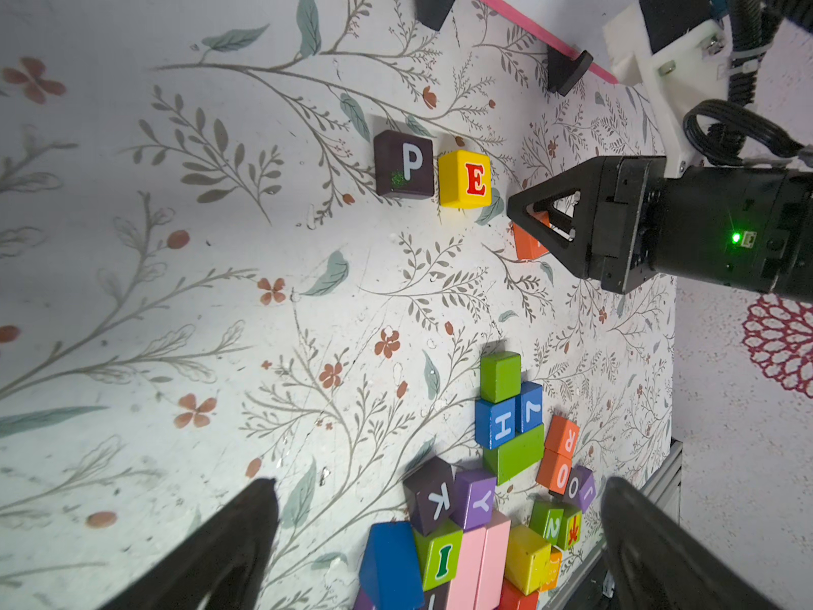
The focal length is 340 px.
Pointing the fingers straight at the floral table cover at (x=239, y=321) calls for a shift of 10cm left and 1cm up.
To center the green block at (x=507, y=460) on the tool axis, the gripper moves 4cm right and 13cm down.
